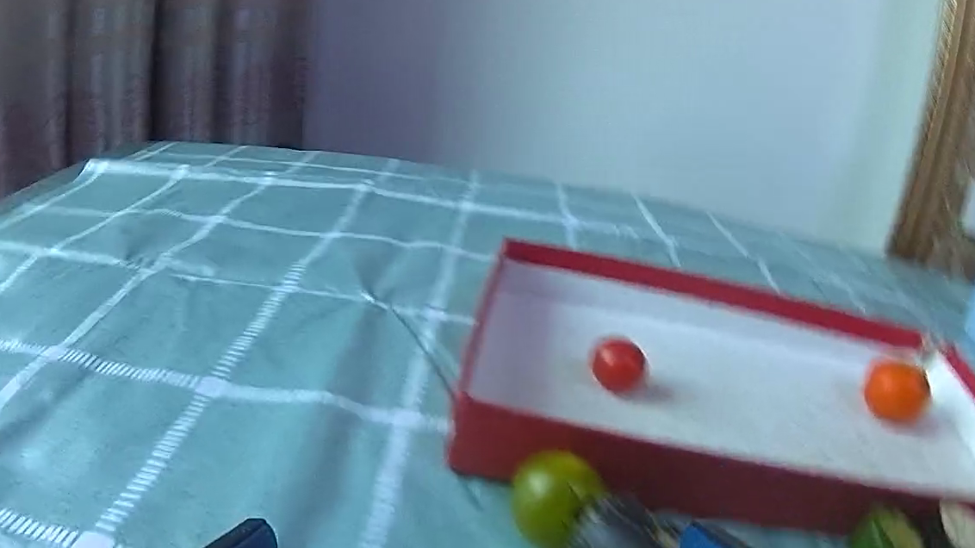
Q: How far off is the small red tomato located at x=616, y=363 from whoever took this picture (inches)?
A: It's 12 inches away.
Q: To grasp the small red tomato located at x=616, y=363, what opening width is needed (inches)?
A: Looks like 1 inch.
